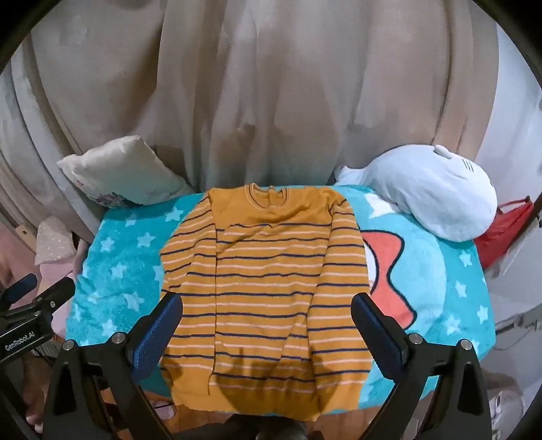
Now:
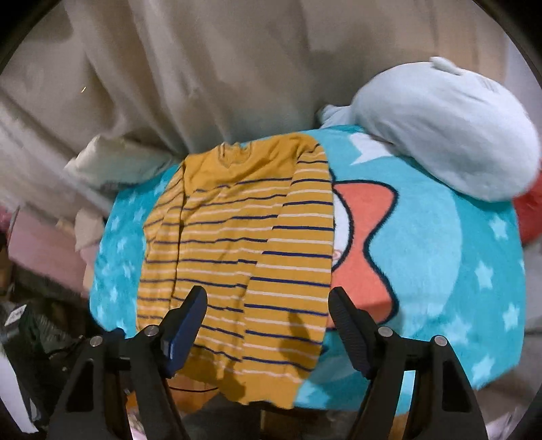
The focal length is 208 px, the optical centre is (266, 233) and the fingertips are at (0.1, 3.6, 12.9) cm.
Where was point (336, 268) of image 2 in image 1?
[372, 293]
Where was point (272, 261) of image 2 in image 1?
[329, 291]
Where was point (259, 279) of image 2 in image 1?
[320, 306]
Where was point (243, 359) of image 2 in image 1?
[314, 377]
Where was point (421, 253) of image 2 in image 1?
[422, 278]
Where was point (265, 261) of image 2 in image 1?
[324, 291]
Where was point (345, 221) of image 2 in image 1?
[372, 259]
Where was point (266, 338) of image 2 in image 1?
[334, 353]
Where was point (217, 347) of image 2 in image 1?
[285, 373]
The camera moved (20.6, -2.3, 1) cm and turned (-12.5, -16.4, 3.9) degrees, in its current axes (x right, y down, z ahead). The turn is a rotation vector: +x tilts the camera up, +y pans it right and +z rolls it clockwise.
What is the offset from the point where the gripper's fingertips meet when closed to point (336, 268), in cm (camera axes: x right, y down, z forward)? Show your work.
In image 1: (372, 293)
Lens distortion: too large to triangulate
Depth ≈ 28.9 cm
Right of the camera ≈ 10.2 cm
Down from the camera ≈ 5.2 cm
From the fingertips = (right, down, depth) - fingertips = (10.2, 5.2, 28.9) - (0.1, 3.6, 12.9) = (10.1, 1.6, 16.0) cm
Between the fingers? no
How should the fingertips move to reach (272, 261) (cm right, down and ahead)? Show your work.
In image 1: (329, 291)
Lens distortion: small
Corrected for the turn = (329, 291) rotated by (12.5, 16.4, -3.9) degrees = (401, 242)
Disparity in x = 401 - 272 = 129 px
Pixels from centre = 401 - 266 = 135 px
Depth = (focal length · move right - pixels from centre · move ahead) / disparity = (208 · 20.6 - 135 · 1) / 129 = (4284.8 - 135) / 129 = 4149.8 / 129 = 32.2 cm
Right of the camera = (x - centre x) · depth / focal length = (272 - 266) · 32.2 / 208 = 0.9 cm
Down from the camera = (y - centre y) · depth / focal length = (261 - 233) · 32.2 / 208 = 4.3 cm
From the fingertips = (right, down, depth) - fingertips = (0.9, 4.3, 32.2) - (0.1, 3.6, 12.9) = (0.8, 0.7, 19.3) cm
Between the fingers? no
